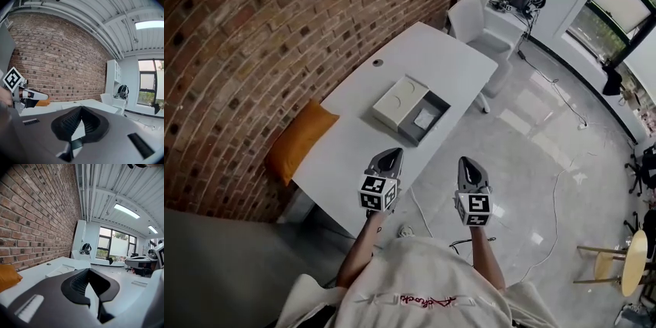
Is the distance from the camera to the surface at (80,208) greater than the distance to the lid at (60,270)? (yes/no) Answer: Yes
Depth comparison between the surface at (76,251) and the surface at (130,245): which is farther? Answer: The surface at (130,245)
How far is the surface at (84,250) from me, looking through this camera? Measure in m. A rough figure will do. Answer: Around 1.8 meters
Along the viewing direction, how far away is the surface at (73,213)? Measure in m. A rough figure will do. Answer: Around 1.1 meters
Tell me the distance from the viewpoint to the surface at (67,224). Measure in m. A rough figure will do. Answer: Around 1.1 meters
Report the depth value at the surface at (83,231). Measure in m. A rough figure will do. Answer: Around 1.5 meters
